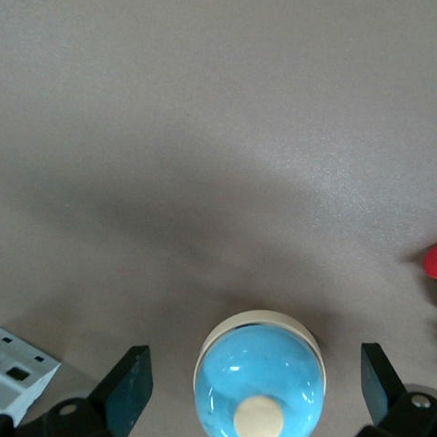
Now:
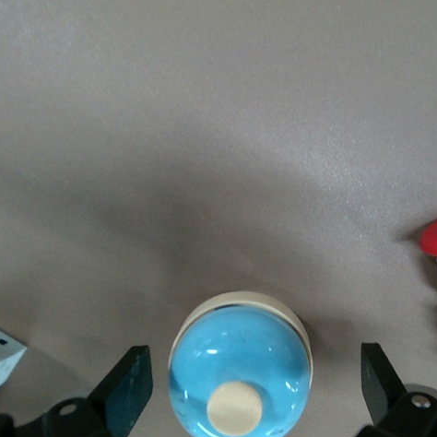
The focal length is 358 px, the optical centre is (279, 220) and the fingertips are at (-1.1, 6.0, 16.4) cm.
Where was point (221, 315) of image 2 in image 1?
[242, 334]
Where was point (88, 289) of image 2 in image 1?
[116, 306]
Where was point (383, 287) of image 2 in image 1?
[389, 304]
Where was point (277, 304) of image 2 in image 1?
[293, 322]
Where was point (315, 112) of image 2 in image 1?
[319, 132]
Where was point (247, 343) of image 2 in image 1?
[266, 360]
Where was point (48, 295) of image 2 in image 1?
[80, 314]
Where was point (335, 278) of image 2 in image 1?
[344, 296]
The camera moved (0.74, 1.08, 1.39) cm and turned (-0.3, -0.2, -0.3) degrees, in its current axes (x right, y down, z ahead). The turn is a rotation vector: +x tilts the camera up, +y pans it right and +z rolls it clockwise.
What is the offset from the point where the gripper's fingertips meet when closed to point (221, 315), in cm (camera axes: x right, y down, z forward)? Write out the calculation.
Same point in image 1: (242, 334)
Lens distortion: small
Corrected for the turn = (242, 334) rotated by (0.3, 0.2, 0.3) degrees = (243, 332)
Parallax in x = 243 - 221 = 22 px
Pixels from centre = 243 - 279 = -36 px
Depth = (focal length * move right - pixels from centre * move ahead) / parallax = (358 * 0.74 - (-36) * 1.39) / 22 = (264.92 - (-50.04)) / 22 = 314.96 / 22 = 14.3 cm
Right of the camera = (x - centre x) * depth / focal length = (221 - 279) * 14.3 / 358 = -2.3 cm
Down from the camera = (y - centre y) * depth / focal length = (315 - 220) * 14.3 / 358 = 3.8 cm
From the fingertips = (right, down, depth) - fingertips = (-2.3, 3.8, 14.3) - (-1.1, 6.0, 16.4) = (-1.2, -2.2, -2.1) cm
Would the fingertips close on that exact spot? no
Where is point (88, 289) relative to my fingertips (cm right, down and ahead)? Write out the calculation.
Same point in image 1: (116, 306)
Lens distortion: small
Corrected for the turn = (116, 306) rotated by (0.3, 0.2, 0.3) degrees = (117, 303)
Parallax in x = 117 - 88 = 29 px
Pixels from centre = 117 - 279 = -162 px
Depth = (focal length * move right - pixels from centre * move ahead) / parallax = (358 * 0.74 - (-162) * 1.39) / 29 = (264.92 - (-225.18)) / 29 = 490.1 / 29 = 16.9 cm
Right of the camera = (x - centre x) * depth / focal length = (88 - 279) * 16.9 / 358 = -9.0 cm
Down from the camera = (y - centre y) * depth / focal length = (289 - 220) * 16.9 / 358 = 3.3 cm
From the fingertips = (right, down, depth) - fingertips = (-9.0, 3.3, 16.9) - (-1.1, 6.0, 16.4) = (-7.9, -2.7, 0.5) cm
Would the fingertips close on that exact spot? no
